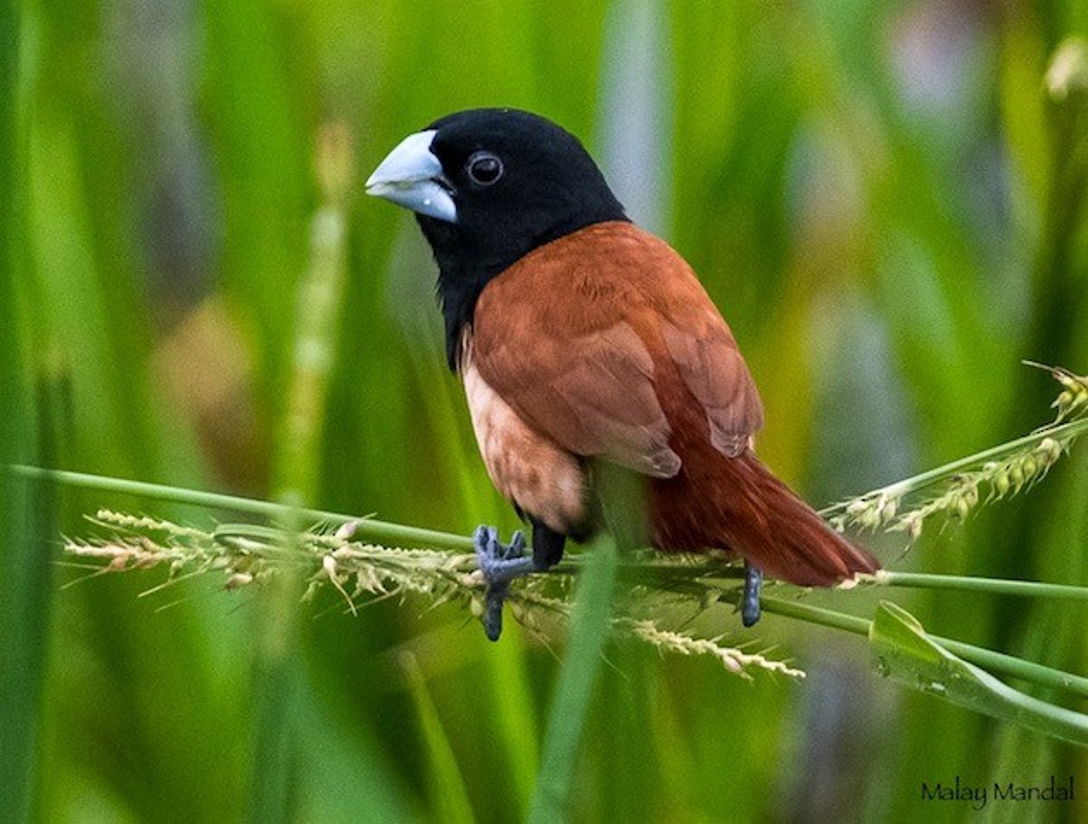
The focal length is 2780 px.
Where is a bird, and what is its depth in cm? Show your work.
Pixel: (594, 363)
Opposite edges: (434, 125), (755, 617)
Apparent size = √((755 - 434)² + (617 - 125)²) = 587 px
Real size ≈ 9.4 cm
Depth = focal length × real size / apparent size = 2780 × 9.4 / 587 = 44.5 cm
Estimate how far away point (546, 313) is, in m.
0.449
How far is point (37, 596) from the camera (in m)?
0.315
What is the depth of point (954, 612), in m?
0.457
